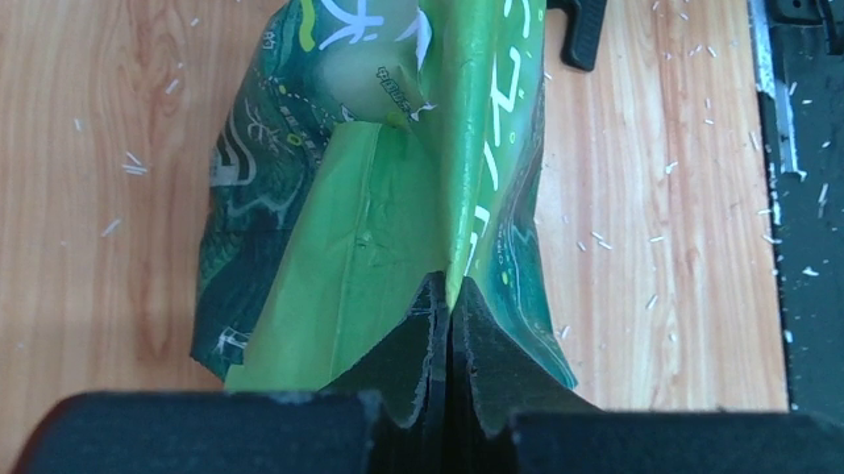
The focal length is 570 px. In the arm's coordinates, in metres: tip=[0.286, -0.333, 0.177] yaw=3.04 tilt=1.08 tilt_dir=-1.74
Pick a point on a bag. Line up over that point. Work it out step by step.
Bag: at (346, 203)
Spot straight below the gripper: (410, 308)
Offset right in the image ≈ -0.029 m
Offset up in the image ≈ 0.026 m
Image right, in the arm's axes = (cos(yaw), sin(yaw)) = (cos(3.04), sin(3.04)) = (-0.995, 0.101)
Image up, in the arm's axes = (-sin(yaw), cos(yaw)) = (-0.101, -0.995)
Move = offset right × image right + offset up × image up = -0.029 × (-0.995, 0.101) + 0.026 × (-0.101, -0.995) = (0.026, -0.029) m
Target = tip + move = (0.286, -0.333) + (0.026, -0.029) = (0.312, -0.362) m
Length of the move = √(0.026² + (-0.029)²) = 0.039 m
Lined up already (within 0.02 m)? 0.039 ≥ 0.02, so no
